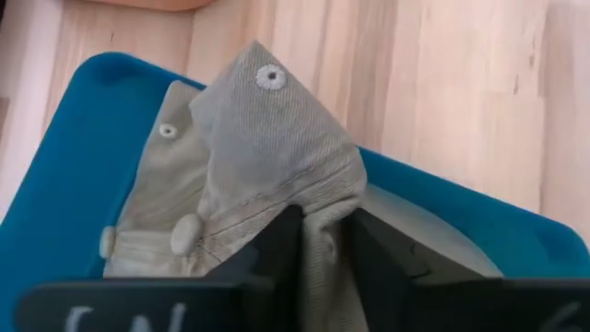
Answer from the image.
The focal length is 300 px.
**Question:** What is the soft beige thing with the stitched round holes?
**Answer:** A piece of fabric, perhaps clothing

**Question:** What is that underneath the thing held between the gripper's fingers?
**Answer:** It looks like a blue plastic tray with rounded corners.

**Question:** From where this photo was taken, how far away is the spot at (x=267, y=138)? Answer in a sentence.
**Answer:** The depth is 10.1 cm.

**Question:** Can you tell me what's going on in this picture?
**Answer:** A black gripper is holding a piece of beige fabric with stitched eyelets over a blue tray on a light wooden surface.

